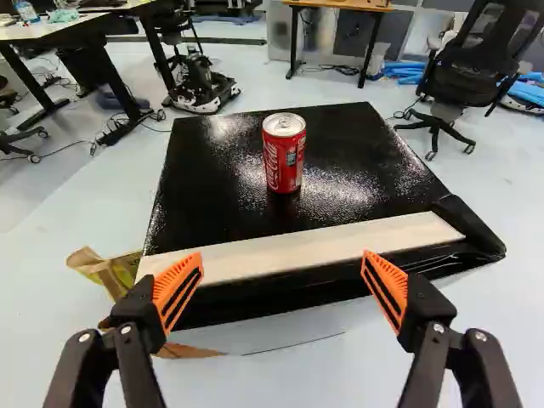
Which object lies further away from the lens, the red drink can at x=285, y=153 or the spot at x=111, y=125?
The spot at x=111, y=125.
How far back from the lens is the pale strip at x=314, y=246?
Roughly 269 millimeters.
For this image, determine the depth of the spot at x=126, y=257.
Roughly 798 millimeters.
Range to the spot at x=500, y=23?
Roughly 1023 millimeters.
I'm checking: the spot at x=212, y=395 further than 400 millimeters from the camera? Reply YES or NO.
YES.
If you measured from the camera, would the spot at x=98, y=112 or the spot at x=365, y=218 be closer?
The spot at x=365, y=218.
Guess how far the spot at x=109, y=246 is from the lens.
Roughly 1144 millimeters.
